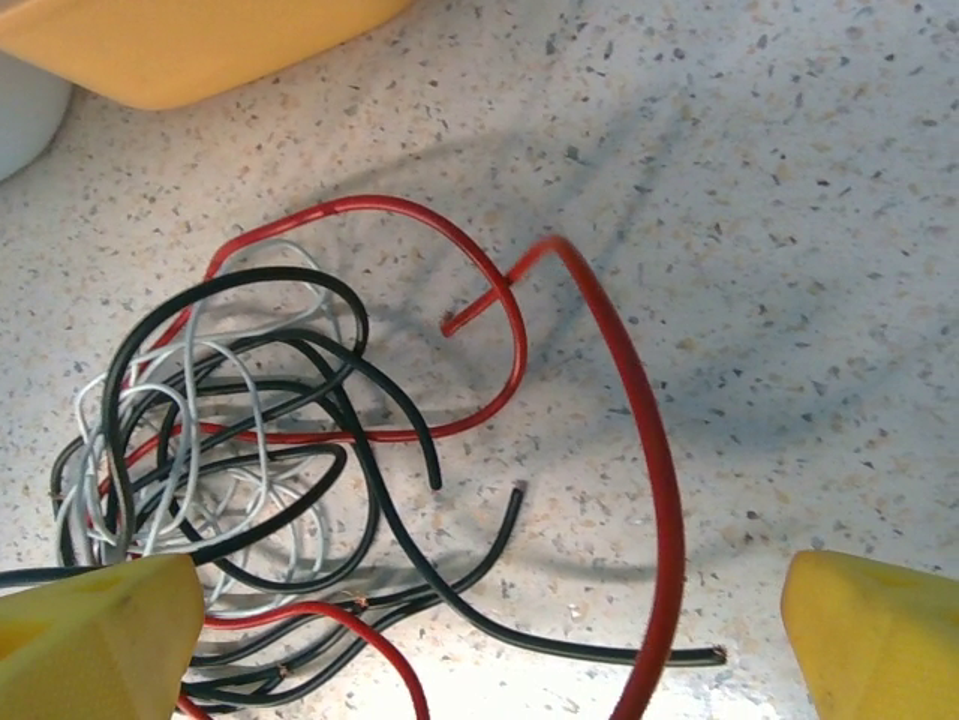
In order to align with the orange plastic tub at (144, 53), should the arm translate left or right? Left, no doubt.
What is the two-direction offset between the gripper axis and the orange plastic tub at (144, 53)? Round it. You'd move 9 centimeters to the left and 8 centimeters up.
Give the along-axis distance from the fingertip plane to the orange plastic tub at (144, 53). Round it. 11 centimeters in the pointing direction.
